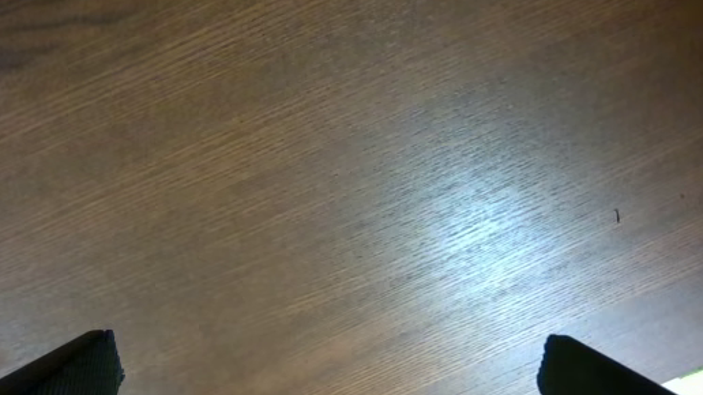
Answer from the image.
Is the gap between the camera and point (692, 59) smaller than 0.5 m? yes
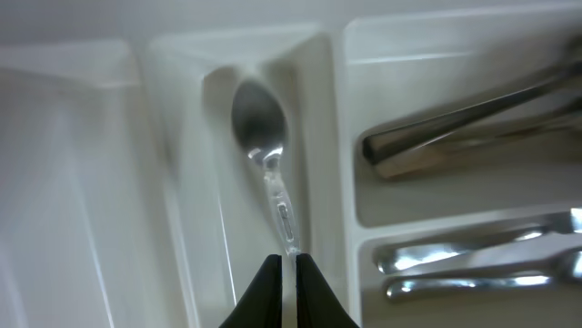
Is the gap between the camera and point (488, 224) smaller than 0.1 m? no
